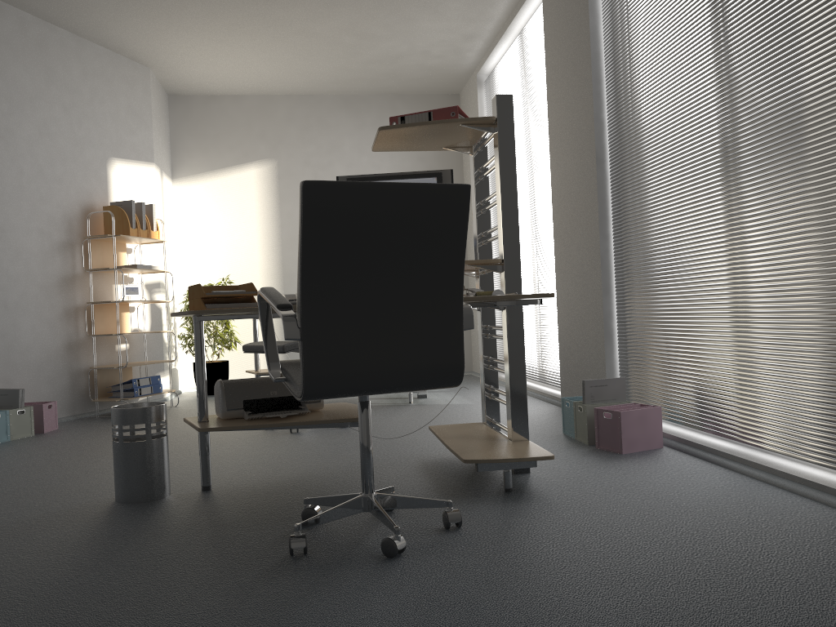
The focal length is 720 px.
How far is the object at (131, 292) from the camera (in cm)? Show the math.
Edges: (117, 294), (144, 291)
Physical size ≈ 22.0 cm
Size in pixels = √((144 - 117)² + (294 - 291)²) = 27 px
Distance from the camera = focal length × physical size / size in pixels = 720 × 22.0 / 27 = 586.7 cm
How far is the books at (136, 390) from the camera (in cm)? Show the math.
Edges: (110, 393), (161, 384)
Physical size ≈ 41.1 cm
Size in pixels = √((161 - 110)² + (393 - 384)²) = 52 px
Distance from the camera = focal length × physical size / size in pixels = 720 × 41.1 / 52 = 569.1 cm
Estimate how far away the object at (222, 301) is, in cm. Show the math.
Edges: (188, 299), (255, 299)
Physical size ≈ 28.9 cm
Size in pixels = 255 - 188 = 67 px
Distance from the camera = focal length × physical size / size in pixels = 720 × 28.9 / 67 = 310.6 cm
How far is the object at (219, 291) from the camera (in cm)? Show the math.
Edges: (188, 292), (257, 289)
Physical size ≈ 29.3 cm
Size in pixels = √((257 - 188)² + (292 - 289)²) = 69 px
Distance from the camera = focal length × physical size / size in pixels = 720 × 29.3 / 69 = 305.7 cm
